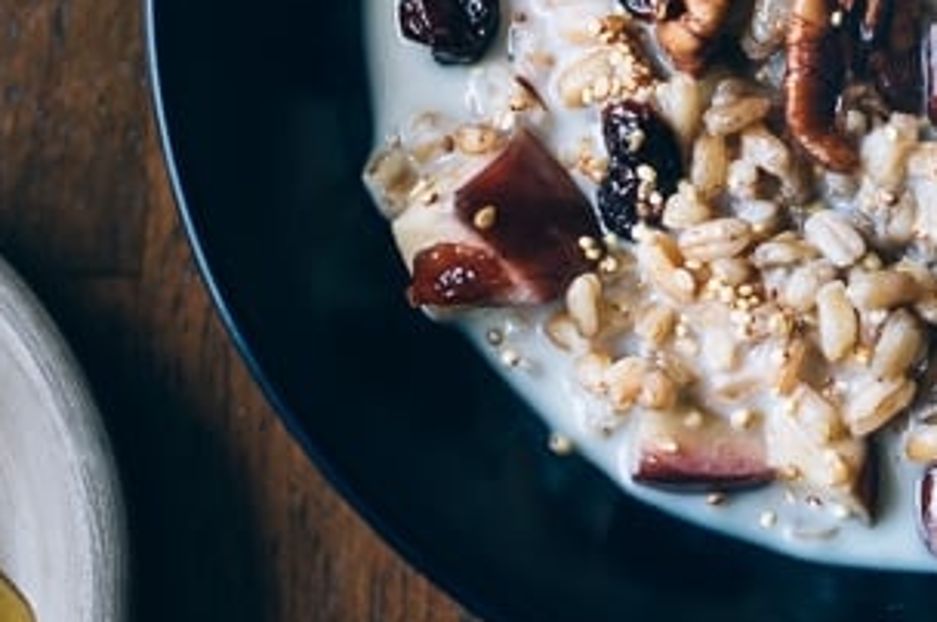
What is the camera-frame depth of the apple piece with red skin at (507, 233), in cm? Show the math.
Edges: (393, 221), (596, 221)
True span across the view: about 2.8 cm
Span in pixels = 596 - 393 = 203 px
Focal length: about 4100 px
Distance from the camera = focal length * true span / span in pixels = 4100 * 2.8 / 203 = 56.6 cm
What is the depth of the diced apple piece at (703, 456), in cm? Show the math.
Edges: (629, 467), (777, 472)
True span across the view: about 2.1 cm
Span in pixels = sqrt((777 - 629)^2 + (472 - 467)^2) = 148 px
Distance from the camera = focal length * true span / span in pixels = 4100 * 2.1 / 148 = 58.2 cm
